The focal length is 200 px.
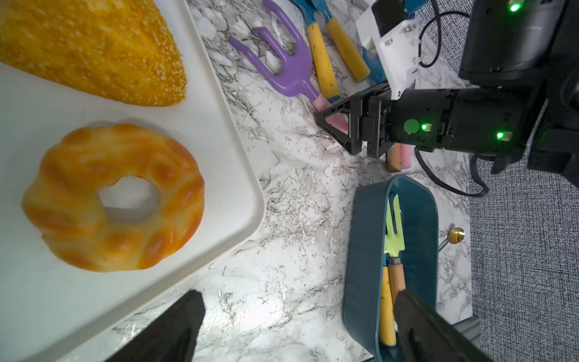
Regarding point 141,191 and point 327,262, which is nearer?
point 141,191

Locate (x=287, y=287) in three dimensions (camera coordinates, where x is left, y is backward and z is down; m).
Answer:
(0.009, -0.246, 0.118)

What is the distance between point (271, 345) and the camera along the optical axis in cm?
22.9

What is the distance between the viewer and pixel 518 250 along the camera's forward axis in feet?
1.873

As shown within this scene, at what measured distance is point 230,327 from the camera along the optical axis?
0.673 ft

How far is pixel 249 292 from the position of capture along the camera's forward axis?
0.220 metres

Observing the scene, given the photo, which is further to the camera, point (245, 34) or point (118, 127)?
point (245, 34)

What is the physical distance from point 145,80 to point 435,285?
0.448 metres

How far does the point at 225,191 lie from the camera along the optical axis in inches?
8.27

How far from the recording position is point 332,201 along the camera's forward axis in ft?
0.984

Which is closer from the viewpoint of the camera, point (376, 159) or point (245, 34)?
point (245, 34)

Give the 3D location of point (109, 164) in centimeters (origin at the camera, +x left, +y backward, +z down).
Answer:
(13.1, -14.2, -1.3)

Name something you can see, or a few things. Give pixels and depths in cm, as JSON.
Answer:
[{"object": "storage box", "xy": [364, 251], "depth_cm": 28.1}, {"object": "bread loaf", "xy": [93, 47], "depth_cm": 13.2}, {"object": "doughnut", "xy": [112, 197], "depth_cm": 15.8}, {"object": "white tray", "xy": [204, 125], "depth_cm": 20.2}]

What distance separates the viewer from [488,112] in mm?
166

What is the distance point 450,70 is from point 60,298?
901mm

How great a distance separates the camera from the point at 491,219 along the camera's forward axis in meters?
0.625

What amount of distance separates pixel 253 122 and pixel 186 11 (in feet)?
0.374

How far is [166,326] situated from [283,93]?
0.809ft
